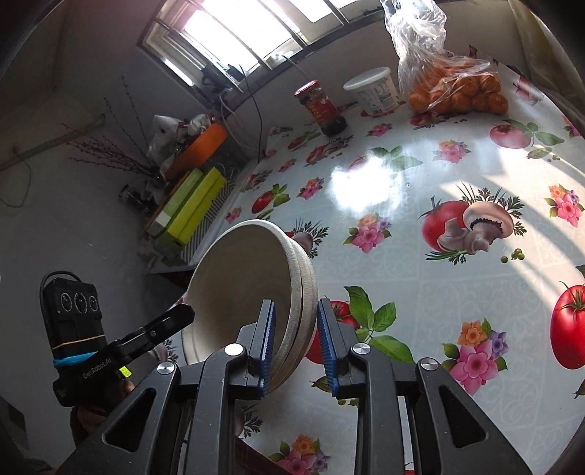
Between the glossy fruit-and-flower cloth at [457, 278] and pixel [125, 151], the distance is 1235 mm.
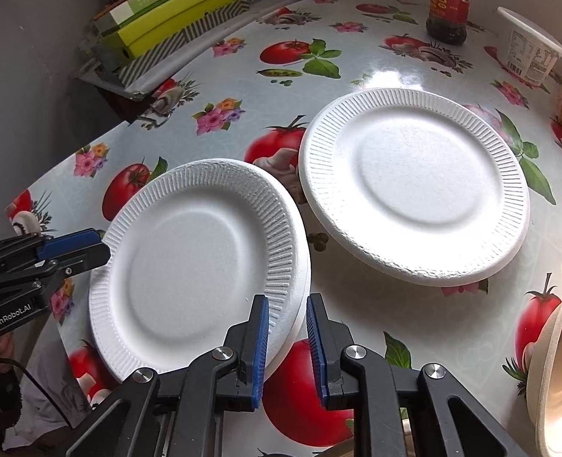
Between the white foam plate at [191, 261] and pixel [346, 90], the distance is 206 mm.
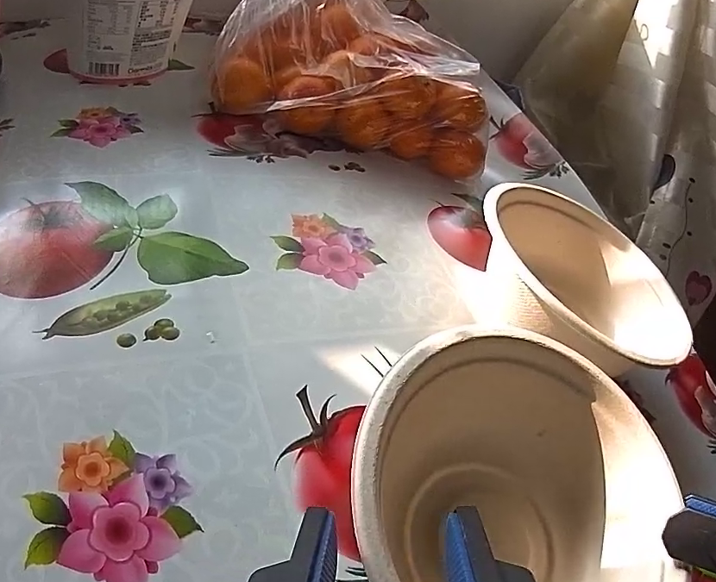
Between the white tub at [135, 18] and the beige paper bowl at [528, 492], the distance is 380 mm.
